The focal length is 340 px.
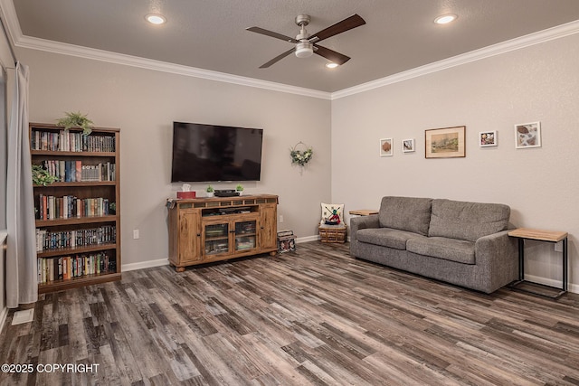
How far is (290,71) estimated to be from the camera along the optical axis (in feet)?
16.0

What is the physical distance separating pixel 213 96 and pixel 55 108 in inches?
76.9

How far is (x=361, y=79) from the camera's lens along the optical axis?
5.32 m

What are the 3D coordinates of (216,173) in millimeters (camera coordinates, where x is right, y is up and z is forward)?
(-1059, 289, 4895)

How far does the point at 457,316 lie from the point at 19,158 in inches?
163

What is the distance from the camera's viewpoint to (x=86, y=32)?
352cm

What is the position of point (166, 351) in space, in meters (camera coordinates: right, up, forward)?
(-0.87, -1.12, 2.38)

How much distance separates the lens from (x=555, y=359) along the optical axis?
2256 mm

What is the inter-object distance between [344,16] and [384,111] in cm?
241

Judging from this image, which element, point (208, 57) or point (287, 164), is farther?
point (287, 164)

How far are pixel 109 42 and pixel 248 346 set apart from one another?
11.7 feet

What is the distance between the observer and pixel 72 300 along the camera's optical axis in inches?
130

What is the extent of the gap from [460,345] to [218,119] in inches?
161

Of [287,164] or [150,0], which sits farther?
[287,164]

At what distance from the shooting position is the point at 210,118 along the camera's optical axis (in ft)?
16.2

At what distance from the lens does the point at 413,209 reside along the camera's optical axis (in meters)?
4.61

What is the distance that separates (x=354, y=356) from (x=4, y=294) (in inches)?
120

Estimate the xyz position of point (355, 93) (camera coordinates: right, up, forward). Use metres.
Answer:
(1.15, 1.72, 5.81)

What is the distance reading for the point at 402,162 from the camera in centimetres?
515

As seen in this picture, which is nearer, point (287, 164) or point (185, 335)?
point (185, 335)

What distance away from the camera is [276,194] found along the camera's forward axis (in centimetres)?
559

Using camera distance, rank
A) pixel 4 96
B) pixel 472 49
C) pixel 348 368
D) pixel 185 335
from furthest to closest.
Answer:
pixel 472 49, pixel 4 96, pixel 185 335, pixel 348 368

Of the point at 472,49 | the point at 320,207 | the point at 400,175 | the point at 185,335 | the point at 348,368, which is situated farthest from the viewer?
the point at 320,207
